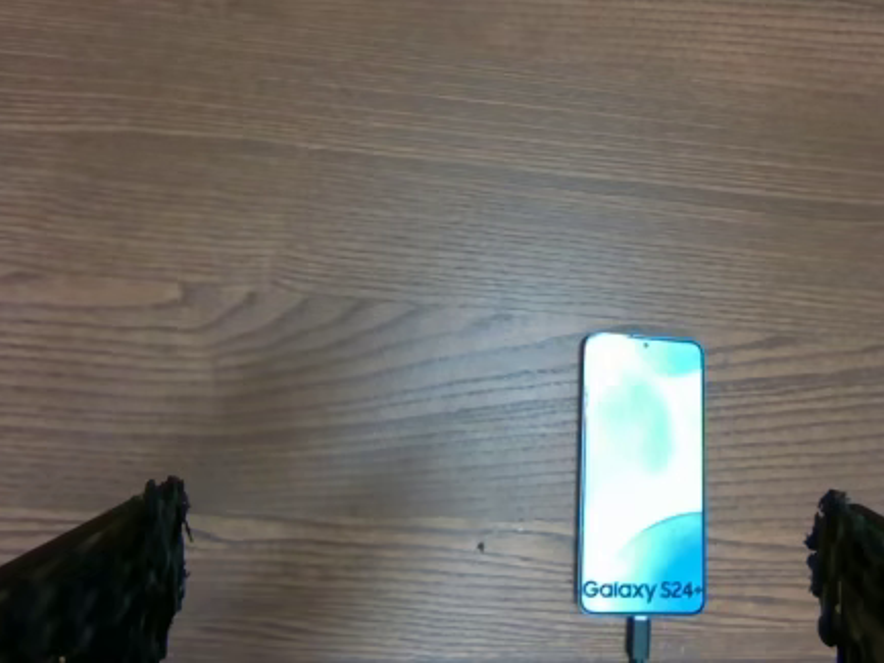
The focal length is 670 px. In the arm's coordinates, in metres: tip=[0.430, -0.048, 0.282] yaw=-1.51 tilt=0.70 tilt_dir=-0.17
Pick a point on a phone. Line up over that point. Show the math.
Phone: pixel (642, 370)
Spot straight below the gripper: (405, 465)
Error right in the image ~ 0.137 m
Error up in the image ~ 0.056 m
Image right, in the arm's axes = (cos(yaw), sin(yaw)) = (cos(-1.51), sin(-1.51)) = (0.061, -0.998)
Image up, in the arm's axes = (-sin(yaw), cos(yaw)) = (0.998, 0.061)
Move = error right * image right + error up * image up = 0.137 * (0.061, -0.998) + 0.056 * (0.998, 0.061) = (0.064, -0.133) m
Target = tip + move = (0.430, -0.048) + (0.064, -0.133) = (0.494, -0.181) m
Distance to move = sqrt(0.064**2 + (-0.133)**2) = 0.148 m
Lined up before the move (within 0.02 m)? 0.148 >= 0.02, so no
